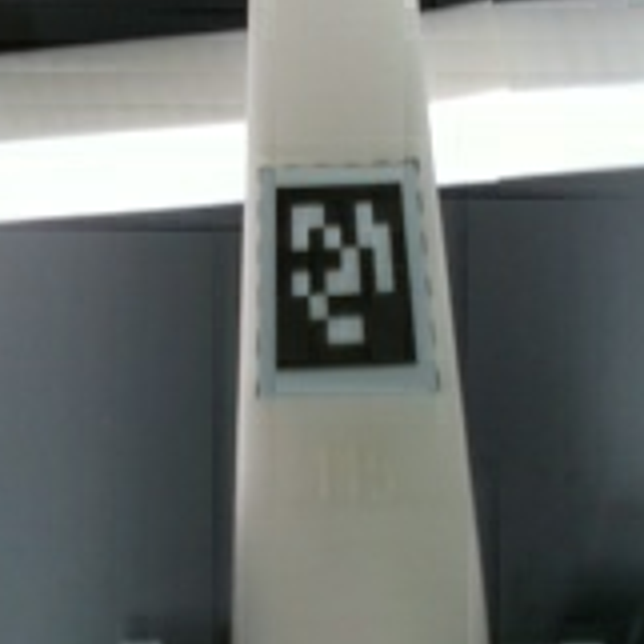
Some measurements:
Which is more close to camera, the held leg seen at (350, 434) or the tabletop seen at (70, 390)?
=> The held leg.
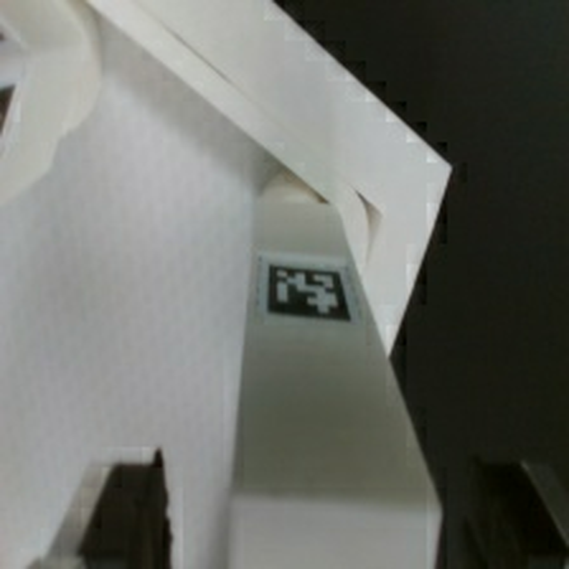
Which is more close to camera, the point at (59, 267) or the leg seen at (326, 382)?
=> The leg seen at (326, 382).
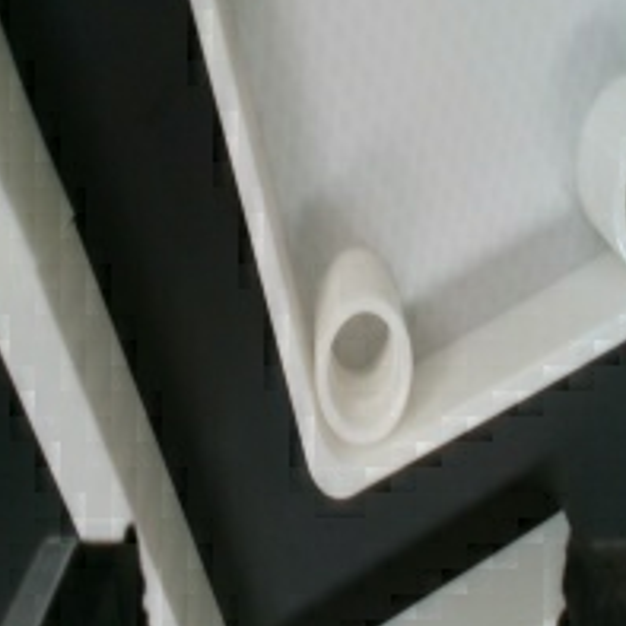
Which is more close to camera, the long white strip seen at (55, 278) or the point at (147, 421)?
=> The long white strip seen at (55, 278).
